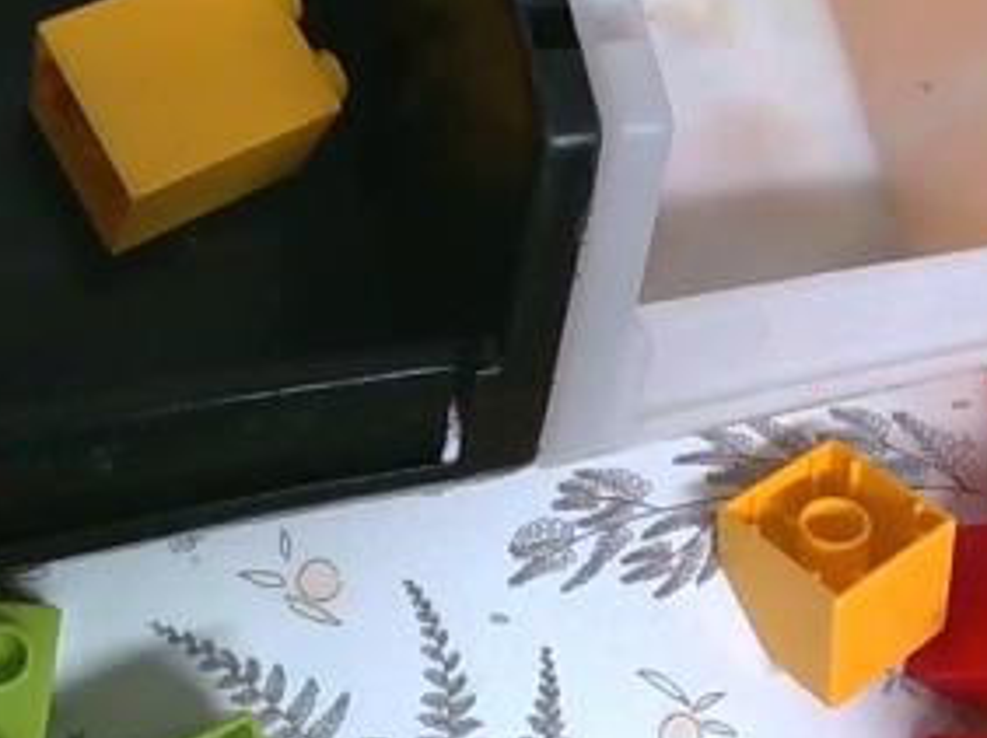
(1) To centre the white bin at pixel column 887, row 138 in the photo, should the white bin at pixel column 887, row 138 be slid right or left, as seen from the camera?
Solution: Left
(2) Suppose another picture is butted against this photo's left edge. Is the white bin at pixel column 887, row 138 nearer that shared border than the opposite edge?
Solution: No
